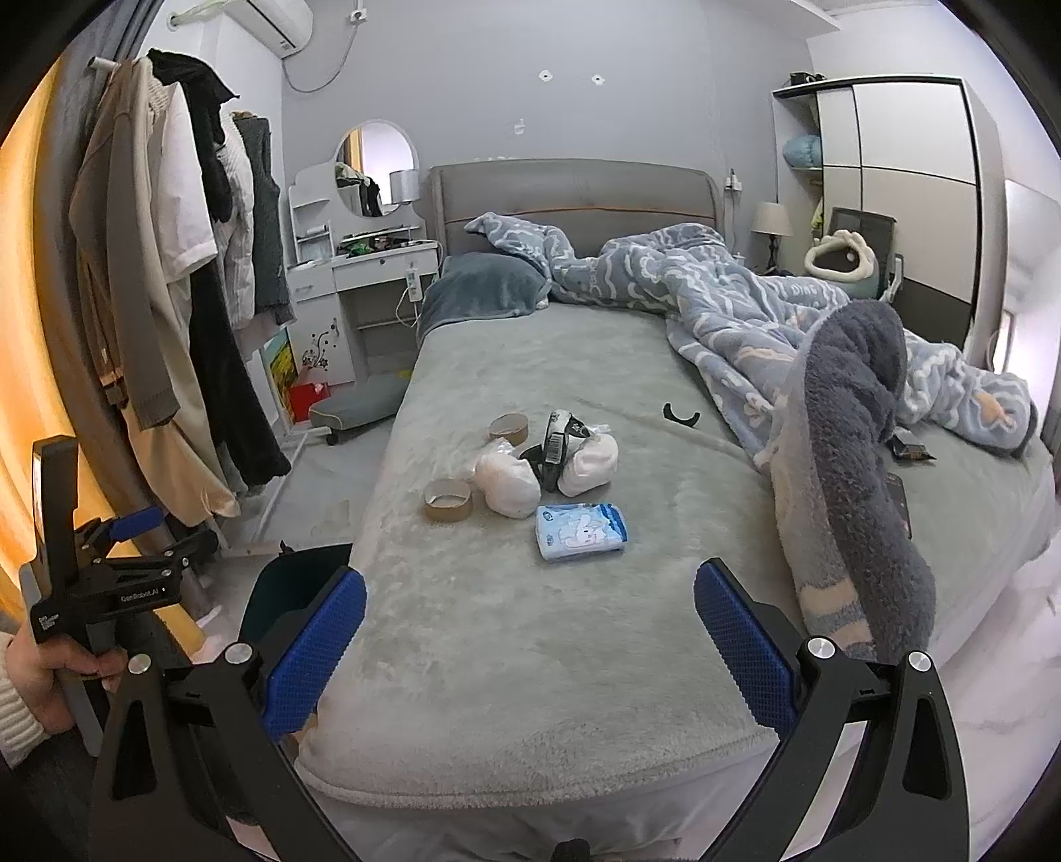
Operator: what length is the tissue pack
In centimetres, please. A rough figure will do. Just the number.
Robot: 8
Operator: Find the distance between the bin and the camera. In centimetres, please. A rough figure will do. Just the number.
Robot: 58
Operator: Out of the tissue pack and the quilt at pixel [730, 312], which one is the farther away?
Robot: quilt
Operator: Looking at this photo, what's the depth of the carton, in centimetres? A rough figure will do. Just the number.
Robot: 39
Operator: how far the carton at pixel [556, 446] from the bin at pixel [292, 591]
In centimetres, please. A rough figure will do. Just the number.
Robot: 53
